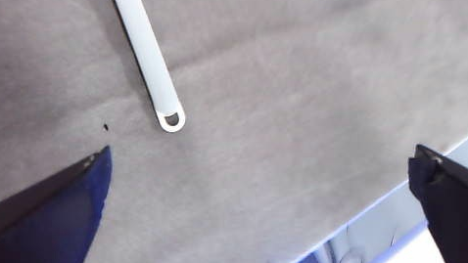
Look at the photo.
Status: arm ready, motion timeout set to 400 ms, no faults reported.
Is it a move to the right to line the TCP up with the point at 127,4?
=> No.
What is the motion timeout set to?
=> 400 ms
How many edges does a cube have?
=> A cube has twelve edges.
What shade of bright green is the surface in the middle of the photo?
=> It's not green; it's greyish
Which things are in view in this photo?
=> White handle with a hole, greyish surface, dark gripper fingers
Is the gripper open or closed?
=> Open
